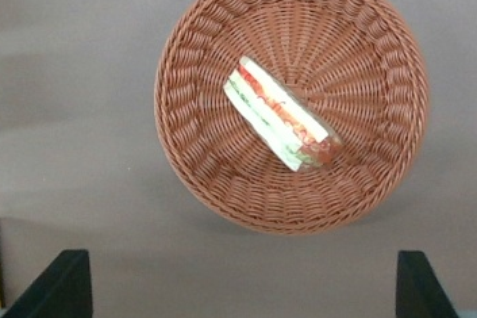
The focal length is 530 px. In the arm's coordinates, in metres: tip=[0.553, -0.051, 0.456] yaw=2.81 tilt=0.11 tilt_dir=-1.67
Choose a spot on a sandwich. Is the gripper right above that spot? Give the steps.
Sandwich: pixel (284, 114)
Going straight down, the gripper lands at: (282, 120)
Offset right in the image ≈ 0.002 m
Offset up in the image ≈ 0.006 m
Image right, in the arm's axes = (cos(yaw), sin(yaw)) = (cos(2.81), sin(2.81)) = (-0.946, 0.326)
Image up, in the arm's axes = (-sin(yaw), cos(yaw)) = (-0.326, -0.946)
Move = offset right · image right + offset up · image up = 0.002 · (-0.946, 0.326) + 0.006 · (-0.326, -0.946) = (-0.004, -0.005) m
Goal = tip + move = (0.553, -0.051) + (-0.004, -0.005) = (0.549, -0.056) m
Length of the move = √((-0.004)² + (-0.005)²) = 0.006 m
Lined up (within 0.02 m)? 0.006 < 0.02, so yes
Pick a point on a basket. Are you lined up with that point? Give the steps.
Basket: pixel (203, 165)
Going straight down, the gripper lands at: (282, 120)
Offset right in the image ≈ -0.092 m
Offset up in the image ≈ -0.058 m
Image right, in the arm's axes = (cos(yaw), sin(yaw)) = (cos(2.81), sin(2.81)) = (-0.946, 0.326)
Image up, in the arm's axes = (-sin(yaw), cos(yaw)) = (-0.326, -0.946)
Move = offset right · image right + offset up · image up = -0.092 · (-0.946, 0.326) + (-0.058) · (-0.326, -0.946) = (0.106, 0.025) m
Goal = tip + move = (0.553, -0.051) + (0.106, 0.025) = (0.659, -0.026) m
Length of the move = √(0.106² + 0.025²) = 0.109 m
Lined up (within 0.02 m)? 0.109 ≥ 0.02, so no
